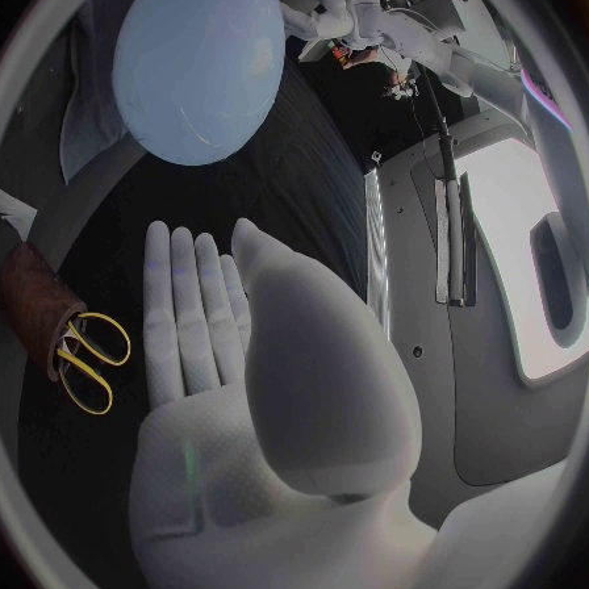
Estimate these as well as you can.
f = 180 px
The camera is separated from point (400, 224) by one hundred eighty-three centimetres.
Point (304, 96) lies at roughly one hundred seventy-one centimetres from the camera.
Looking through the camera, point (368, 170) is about two hundred seventy-one centimetres away.
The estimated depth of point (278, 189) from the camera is one hundred six centimetres.
